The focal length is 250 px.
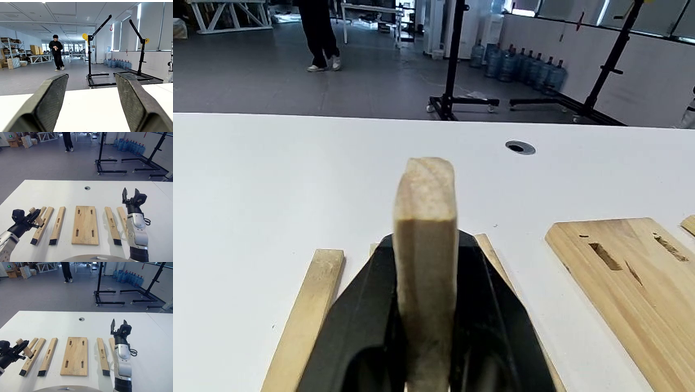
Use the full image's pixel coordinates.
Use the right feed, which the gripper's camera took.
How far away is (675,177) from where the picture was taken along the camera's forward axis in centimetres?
46.5

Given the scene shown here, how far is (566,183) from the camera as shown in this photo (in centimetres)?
40.6

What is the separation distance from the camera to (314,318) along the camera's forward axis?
18.7 centimetres

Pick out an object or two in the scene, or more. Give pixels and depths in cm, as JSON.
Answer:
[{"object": "short crossbar", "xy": [426, 237], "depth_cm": 5.3}]

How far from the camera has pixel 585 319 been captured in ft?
0.725

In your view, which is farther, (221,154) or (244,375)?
(221,154)

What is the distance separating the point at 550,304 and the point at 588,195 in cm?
23.4

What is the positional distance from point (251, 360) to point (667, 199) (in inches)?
22.32

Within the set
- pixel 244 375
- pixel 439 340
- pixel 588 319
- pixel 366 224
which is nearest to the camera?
pixel 439 340

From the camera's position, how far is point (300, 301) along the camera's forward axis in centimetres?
19.7

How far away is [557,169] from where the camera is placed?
43.9cm

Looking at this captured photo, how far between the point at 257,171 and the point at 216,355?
24.6 centimetres

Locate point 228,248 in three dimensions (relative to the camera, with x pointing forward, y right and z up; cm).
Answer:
(23.7, -19.6, -3.3)

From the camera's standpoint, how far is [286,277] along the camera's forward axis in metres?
0.221

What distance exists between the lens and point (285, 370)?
0.159 meters

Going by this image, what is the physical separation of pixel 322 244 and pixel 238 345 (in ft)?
0.338

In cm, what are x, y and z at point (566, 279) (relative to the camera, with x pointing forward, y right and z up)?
(25.2, 13.5, -6.6)

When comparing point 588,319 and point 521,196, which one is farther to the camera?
point 521,196
